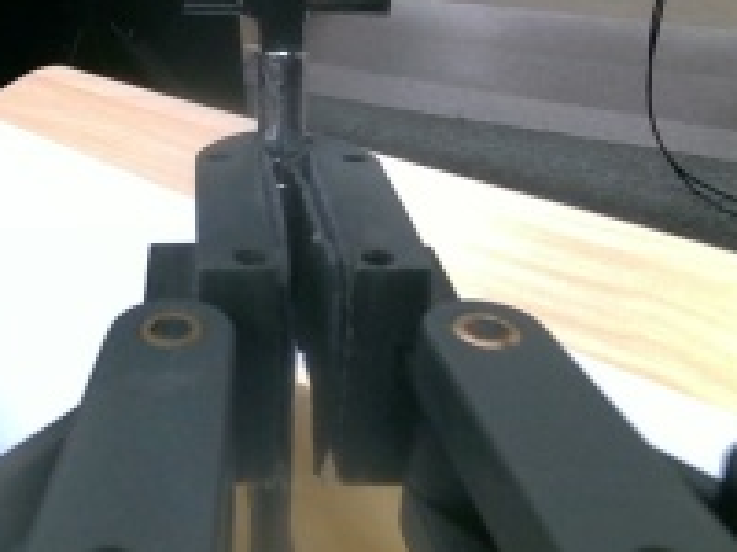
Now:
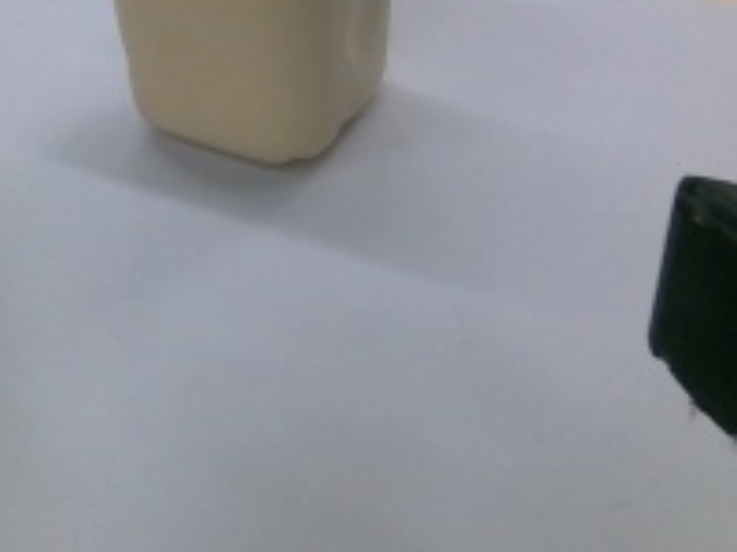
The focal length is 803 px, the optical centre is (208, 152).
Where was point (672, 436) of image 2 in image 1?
out of view
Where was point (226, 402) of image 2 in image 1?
out of view
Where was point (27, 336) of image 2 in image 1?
out of view
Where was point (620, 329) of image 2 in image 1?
out of view
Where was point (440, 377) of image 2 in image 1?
out of view
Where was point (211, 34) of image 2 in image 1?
out of view
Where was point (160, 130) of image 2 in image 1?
out of view
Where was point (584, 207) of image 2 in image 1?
out of view
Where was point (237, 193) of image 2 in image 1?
out of view
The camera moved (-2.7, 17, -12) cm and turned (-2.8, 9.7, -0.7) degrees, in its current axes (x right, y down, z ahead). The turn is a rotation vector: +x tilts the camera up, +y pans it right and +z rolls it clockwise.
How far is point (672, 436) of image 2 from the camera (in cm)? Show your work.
In image 1: out of view, so can't triangulate
Estimated depth ≈ 19.5 cm
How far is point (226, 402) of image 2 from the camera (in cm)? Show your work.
In image 1: out of view, so can't triangulate
Estimated depth ≈ 21.5 cm
